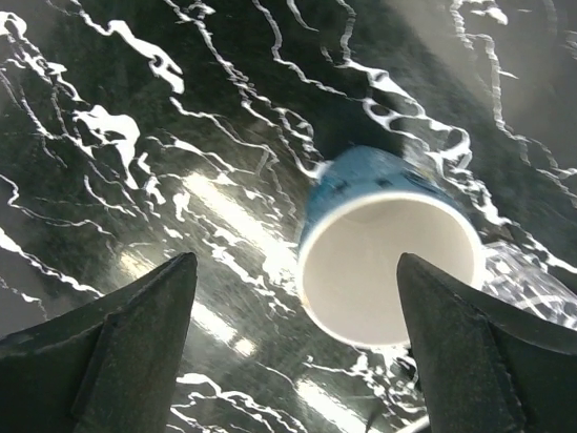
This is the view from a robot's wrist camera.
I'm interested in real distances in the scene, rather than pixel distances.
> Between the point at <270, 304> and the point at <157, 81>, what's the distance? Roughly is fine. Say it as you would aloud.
Eighteen centimetres.
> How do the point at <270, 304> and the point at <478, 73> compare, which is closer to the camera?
The point at <478, 73>.
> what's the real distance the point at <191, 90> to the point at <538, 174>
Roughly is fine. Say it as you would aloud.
Twenty-three centimetres.
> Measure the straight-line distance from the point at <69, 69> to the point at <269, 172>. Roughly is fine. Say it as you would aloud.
Thirteen centimetres.
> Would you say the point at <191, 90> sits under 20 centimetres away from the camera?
No.
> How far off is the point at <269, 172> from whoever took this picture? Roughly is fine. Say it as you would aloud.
Twenty-seven centimetres.
